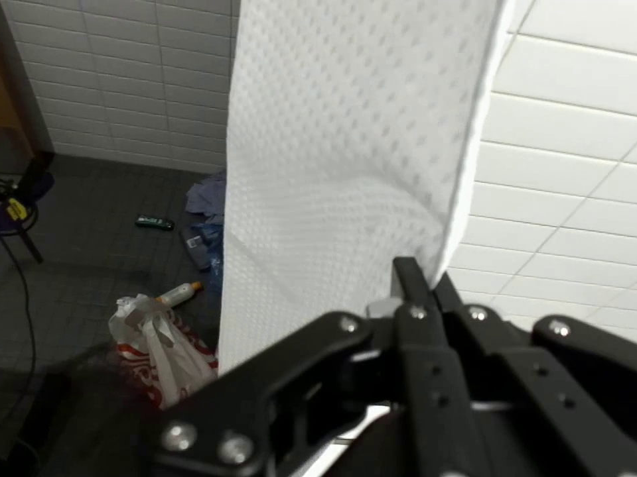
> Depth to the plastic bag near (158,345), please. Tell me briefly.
The depth of the plastic bag near (158,345) is 4.1 feet.
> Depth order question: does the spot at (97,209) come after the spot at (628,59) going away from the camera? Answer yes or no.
Yes
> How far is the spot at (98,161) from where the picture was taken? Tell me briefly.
The depth of the spot at (98,161) is 6.6 feet.
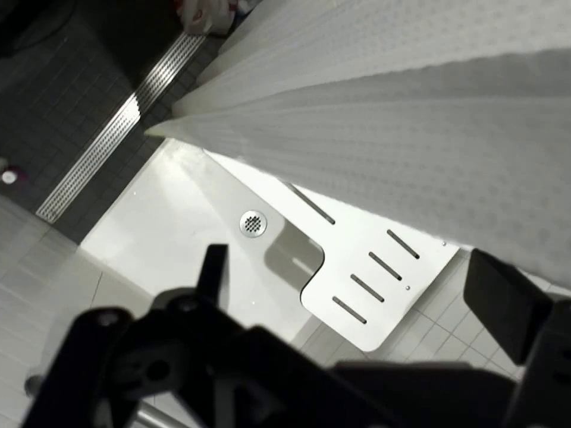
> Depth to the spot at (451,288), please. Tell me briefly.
The depth of the spot at (451,288) is 4.5 feet.
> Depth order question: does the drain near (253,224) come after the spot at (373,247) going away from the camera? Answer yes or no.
Yes
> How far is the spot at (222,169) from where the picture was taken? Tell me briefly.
The depth of the spot at (222,169) is 5.3 feet.
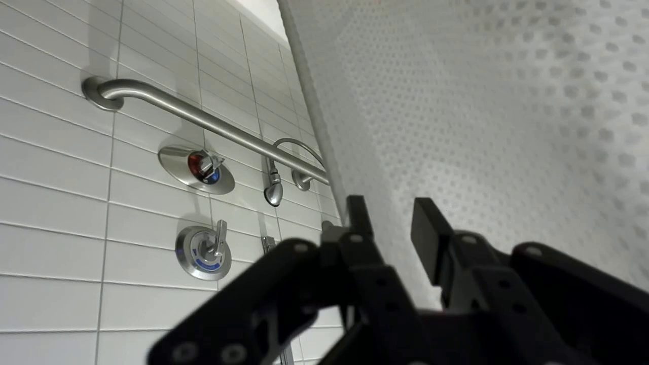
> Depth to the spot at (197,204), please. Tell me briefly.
The depth of the spot at (197,204) is 2.7 feet.
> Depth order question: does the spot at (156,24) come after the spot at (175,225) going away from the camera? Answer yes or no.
Yes
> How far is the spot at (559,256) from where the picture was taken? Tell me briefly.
The depth of the spot at (559,256) is 0.4 feet.
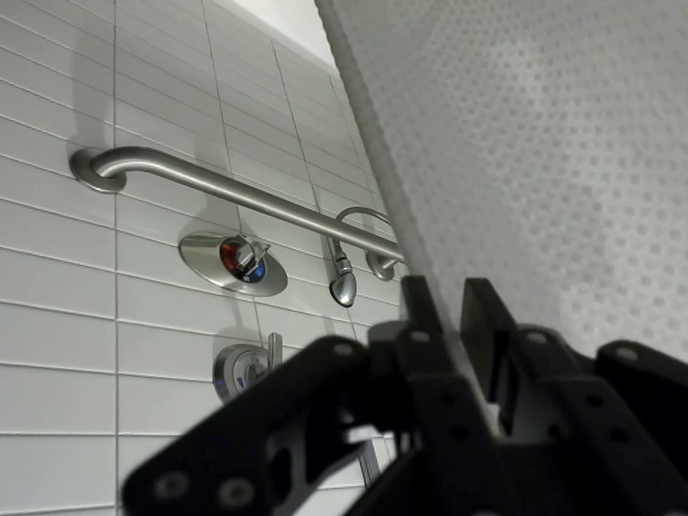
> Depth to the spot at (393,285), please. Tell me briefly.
The depth of the spot at (393,285) is 4.0 feet.
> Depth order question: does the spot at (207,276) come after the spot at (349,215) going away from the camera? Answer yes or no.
No
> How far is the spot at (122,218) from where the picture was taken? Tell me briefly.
The depth of the spot at (122,218) is 2.6 feet.
